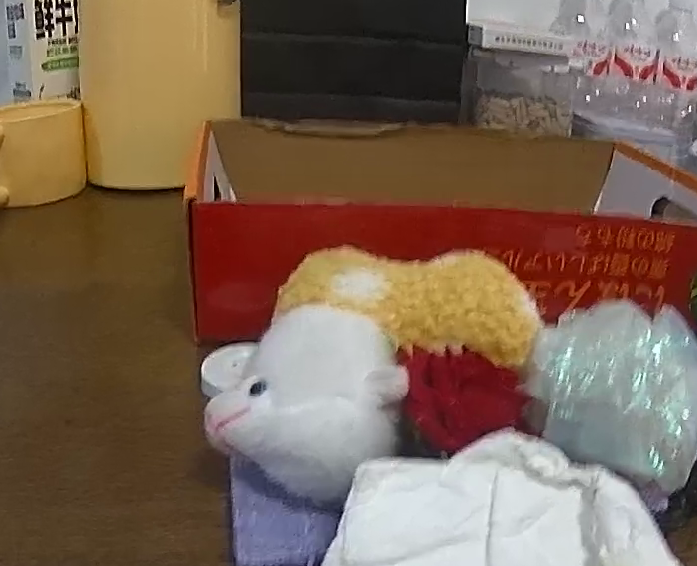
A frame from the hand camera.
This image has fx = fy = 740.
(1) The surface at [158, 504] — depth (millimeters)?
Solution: Approx. 241 millimeters.
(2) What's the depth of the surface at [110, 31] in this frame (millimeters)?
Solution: Approx. 562 millimeters.
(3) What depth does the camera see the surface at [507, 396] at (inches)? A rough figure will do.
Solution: Approx. 9 inches.
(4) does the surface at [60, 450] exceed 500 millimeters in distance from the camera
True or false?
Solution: False.
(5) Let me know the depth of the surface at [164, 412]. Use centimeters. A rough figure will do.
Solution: Approx. 29 centimeters.
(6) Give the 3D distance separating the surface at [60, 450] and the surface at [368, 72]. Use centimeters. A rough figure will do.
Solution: Approx. 56 centimeters.
